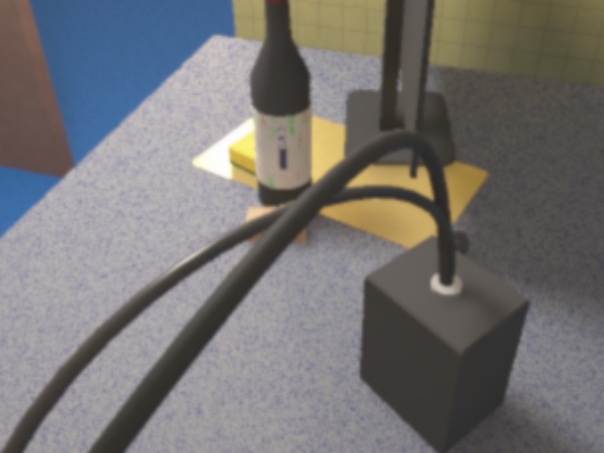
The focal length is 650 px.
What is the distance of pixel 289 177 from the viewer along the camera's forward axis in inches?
33.56

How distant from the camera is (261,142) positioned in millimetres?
829

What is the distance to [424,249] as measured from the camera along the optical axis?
60.9 cm

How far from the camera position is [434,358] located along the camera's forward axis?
55.2 centimetres

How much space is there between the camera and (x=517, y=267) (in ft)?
2.624

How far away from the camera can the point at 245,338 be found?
28.64 inches

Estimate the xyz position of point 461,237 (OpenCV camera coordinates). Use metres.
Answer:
(0.198, 0.013, 0.796)

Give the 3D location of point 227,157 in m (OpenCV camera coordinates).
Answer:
(-0.111, -0.105, 0.992)

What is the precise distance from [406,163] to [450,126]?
0.424ft

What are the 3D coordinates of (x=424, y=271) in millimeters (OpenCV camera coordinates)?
(111, 40, 587)

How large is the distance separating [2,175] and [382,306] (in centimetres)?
223.7

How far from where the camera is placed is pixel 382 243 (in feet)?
2.754

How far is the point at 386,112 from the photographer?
3.281 feet

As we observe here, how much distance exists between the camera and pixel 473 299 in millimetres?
560
